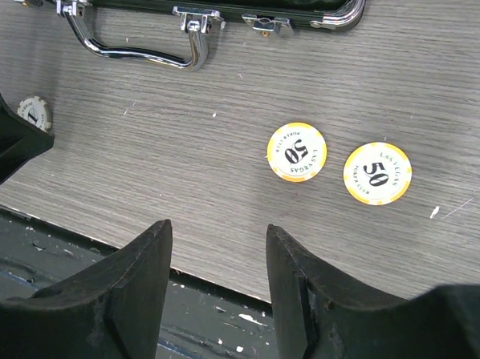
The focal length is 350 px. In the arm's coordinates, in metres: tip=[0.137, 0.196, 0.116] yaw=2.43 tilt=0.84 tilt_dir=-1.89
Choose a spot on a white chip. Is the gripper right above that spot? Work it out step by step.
White chip: at (378, 172)
Where the gripper would land: (277, 200)
Gap right in the picture ≈ 0.065 m
Gap up in the picture ≈ 0.021 m
Picture right, in the arm's axes = (cos(yaw), sin(yaw)) = (cos(2.43), sin(2.43)) = (-0.757, 0.653)
Picture up, in the arm's axes = (-sin(yaw), cos(yaw)) = (-0.653, -0.757)
Move = gap right · picture right + gap up · picture up = 0.065 · (-0.757, 0.653) + 0.021 · (-0.653, -0.757) = (-0.063, 0.027) m
Target = tip + move = (0.137, 0.196) + (-0.063, 0.027) = (0.074, 0.223) m
Distance to move = √((-0.063)² + 0.027²) = 0.069 m
Lined up (within 0.02 m)? 0.069 ≥ 0.02, so no
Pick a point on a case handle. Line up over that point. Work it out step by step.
Case handle: at (197, 18)
Where the gripper would land: (277, 200)
Gap right in the picture ≈ -0.044 m
Gap up in the picture ≈ 0.117 m
Picture right, in the arm's axes = (cos(yaw), sin(yaw)) = (cos(2.43), sin(2.43)) = (-0.757, 0.653)
Picture up, in the arm's axes = (-sin(yaw), cos(yaw)) = (-0.653, -0.757)
Move = gap right · picture right + gap up · picture up = -0.044 · (-0.757, 0.653) + 0.117 · (-0.653, -0.757) = (-0.043, -0.117) m
Target = tip + move = (0.137, 0.196) + (-0.043, -0.117) = (0.094, 0.079) m
Distance to move = √((-0.043)² + (-0.117)²) = 0.125 m
Lined up before moving (within 0.02 m)? 0.125 ≥ 0.02, so no
